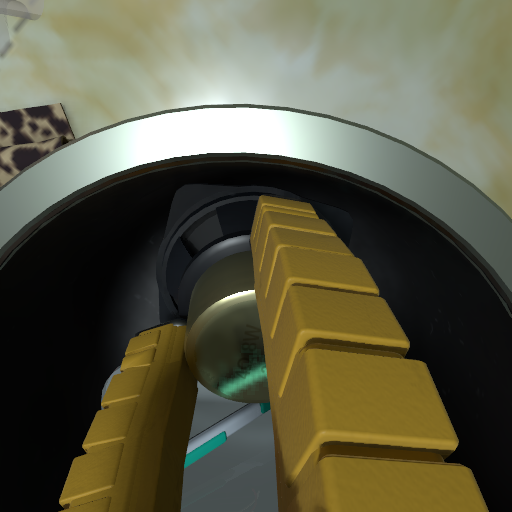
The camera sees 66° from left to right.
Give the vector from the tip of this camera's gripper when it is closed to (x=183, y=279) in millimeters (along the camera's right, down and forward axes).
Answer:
(-26, -13, 1)

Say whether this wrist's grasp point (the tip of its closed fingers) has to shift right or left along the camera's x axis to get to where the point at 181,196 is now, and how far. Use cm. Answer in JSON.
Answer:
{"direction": "left", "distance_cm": 2.8}

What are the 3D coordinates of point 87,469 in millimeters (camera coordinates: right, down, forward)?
(-41, 52, 95)

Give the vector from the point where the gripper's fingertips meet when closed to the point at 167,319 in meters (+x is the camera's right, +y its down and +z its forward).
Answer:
(-0.039, 0.006, 0.033)

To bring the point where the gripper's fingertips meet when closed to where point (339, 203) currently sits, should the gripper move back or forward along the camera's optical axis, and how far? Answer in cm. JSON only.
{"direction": "forward", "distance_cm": 7.9}

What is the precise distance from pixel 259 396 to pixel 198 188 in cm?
7.7

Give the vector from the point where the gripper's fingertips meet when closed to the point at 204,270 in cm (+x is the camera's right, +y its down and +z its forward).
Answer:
(-1.8, -1.7, -0.2)

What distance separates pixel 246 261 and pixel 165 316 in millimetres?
62

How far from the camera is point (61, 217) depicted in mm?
129

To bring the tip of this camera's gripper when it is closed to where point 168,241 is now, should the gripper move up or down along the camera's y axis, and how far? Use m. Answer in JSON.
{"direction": "up", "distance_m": 0.027}

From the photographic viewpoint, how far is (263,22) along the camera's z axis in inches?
8.81

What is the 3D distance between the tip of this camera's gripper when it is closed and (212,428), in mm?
85

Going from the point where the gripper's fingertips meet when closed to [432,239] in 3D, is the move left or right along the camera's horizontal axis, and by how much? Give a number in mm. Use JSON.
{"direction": "right", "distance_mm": 62}

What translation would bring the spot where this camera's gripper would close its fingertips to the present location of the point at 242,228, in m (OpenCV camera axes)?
(-0.005, -0.031, 0.000)

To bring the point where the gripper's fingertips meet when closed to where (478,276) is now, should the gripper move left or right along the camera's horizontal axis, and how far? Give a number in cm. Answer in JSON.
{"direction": "right", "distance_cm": 7.1}

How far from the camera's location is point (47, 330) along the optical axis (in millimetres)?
193

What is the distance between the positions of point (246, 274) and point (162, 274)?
0.051m

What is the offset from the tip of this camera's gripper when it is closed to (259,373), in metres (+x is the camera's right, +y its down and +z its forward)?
(0.001, 0.016, -0.012)

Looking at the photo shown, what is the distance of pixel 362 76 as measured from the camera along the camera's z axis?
0.227m

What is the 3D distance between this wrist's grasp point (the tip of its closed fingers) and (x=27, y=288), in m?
0.094
